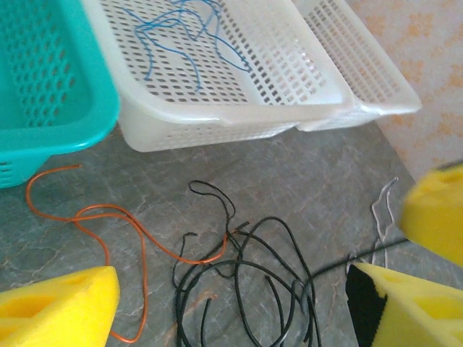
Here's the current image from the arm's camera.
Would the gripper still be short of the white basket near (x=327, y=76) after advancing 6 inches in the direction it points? Yep.
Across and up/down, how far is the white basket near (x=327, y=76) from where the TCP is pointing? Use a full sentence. Move 4.3 inches right and 1.2 inches up to align with the white basket near (x=327, y=76).
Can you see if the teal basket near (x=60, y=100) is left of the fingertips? Yep.
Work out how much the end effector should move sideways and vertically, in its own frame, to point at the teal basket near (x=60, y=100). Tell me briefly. Shift 4.1 inches left and 1.5 inches up.
